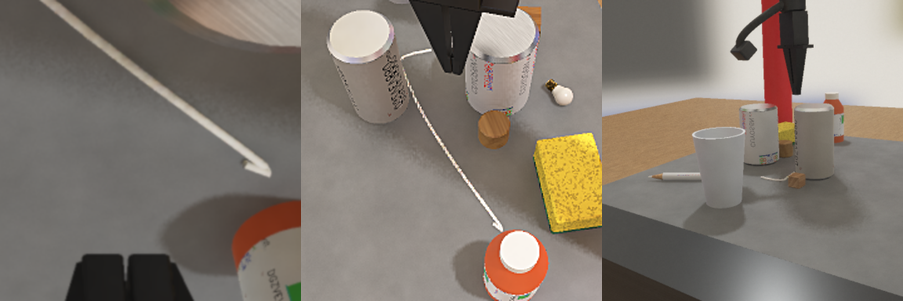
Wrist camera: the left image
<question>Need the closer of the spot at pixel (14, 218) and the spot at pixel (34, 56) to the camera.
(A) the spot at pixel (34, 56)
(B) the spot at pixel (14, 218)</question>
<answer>(A)</answer>
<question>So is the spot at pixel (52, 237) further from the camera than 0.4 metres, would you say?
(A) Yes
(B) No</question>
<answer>(B)</answer>
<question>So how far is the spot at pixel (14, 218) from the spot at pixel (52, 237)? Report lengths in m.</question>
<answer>0.02 metres</answer>
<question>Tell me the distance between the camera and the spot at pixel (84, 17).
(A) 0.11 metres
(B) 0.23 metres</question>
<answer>(B)</answer>
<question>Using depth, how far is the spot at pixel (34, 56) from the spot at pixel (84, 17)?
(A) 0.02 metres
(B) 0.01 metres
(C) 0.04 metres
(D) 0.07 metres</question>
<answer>(A)</answer>
